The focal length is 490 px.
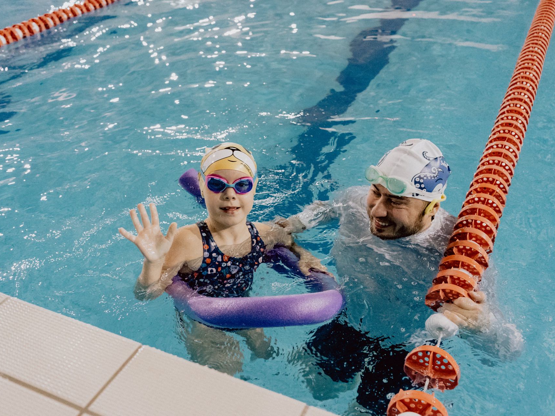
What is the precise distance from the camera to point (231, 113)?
6216 millimetres

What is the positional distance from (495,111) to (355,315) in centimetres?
432

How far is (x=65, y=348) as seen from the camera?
2.17 metres

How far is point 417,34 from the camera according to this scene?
8307 mm

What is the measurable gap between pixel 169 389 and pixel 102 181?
3.51 m

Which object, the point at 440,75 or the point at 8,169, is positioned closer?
the point at 8,169

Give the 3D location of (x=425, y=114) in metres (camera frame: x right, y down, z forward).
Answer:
(1.89, -1.20, 6.24)

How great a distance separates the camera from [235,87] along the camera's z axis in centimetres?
679

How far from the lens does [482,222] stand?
3.18m

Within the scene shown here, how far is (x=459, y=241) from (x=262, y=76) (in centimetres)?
476

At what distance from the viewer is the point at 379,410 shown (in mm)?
2735

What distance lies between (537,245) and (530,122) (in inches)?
87.9

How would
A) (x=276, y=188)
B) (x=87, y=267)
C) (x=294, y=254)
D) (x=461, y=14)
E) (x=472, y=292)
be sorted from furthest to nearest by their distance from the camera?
(x=461, y=14) → (x=276, y=188) → (x=87, y=267) → (x=294, y=254) → (x=472, y=292)

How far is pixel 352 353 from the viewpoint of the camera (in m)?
2.93

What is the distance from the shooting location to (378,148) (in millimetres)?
5696

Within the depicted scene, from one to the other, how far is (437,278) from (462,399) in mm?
909

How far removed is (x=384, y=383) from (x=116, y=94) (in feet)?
17.6

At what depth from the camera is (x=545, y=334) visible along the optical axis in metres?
3.61

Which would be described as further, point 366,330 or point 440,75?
point 440,75

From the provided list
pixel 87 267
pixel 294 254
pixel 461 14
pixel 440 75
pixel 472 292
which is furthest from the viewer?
pixel 461 14

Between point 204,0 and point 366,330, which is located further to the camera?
point 204,0

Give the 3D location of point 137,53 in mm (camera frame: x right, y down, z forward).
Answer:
(-2172, -2397, 7599)

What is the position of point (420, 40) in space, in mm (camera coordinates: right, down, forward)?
(2370, -2764, 8088)
